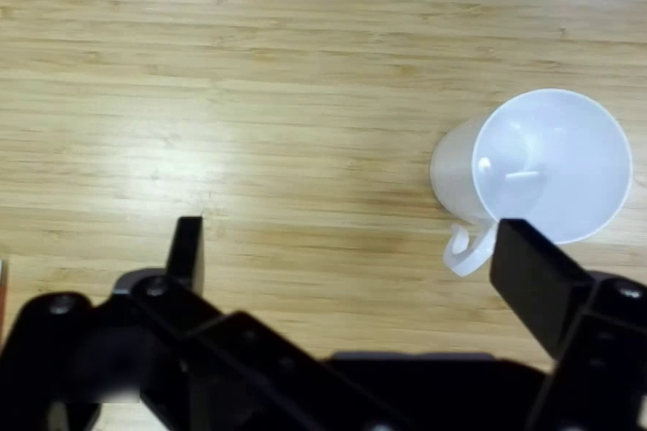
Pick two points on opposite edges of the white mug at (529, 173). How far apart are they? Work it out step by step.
True size: about 9.7 cm
Edges: (440, 201), (628, 143)
Size in pixels = sqrt((628 - 440)^2 + (201 - 143)^2) = 197 px
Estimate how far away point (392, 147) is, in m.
0.337
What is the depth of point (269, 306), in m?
0.341
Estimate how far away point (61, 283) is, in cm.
35.0
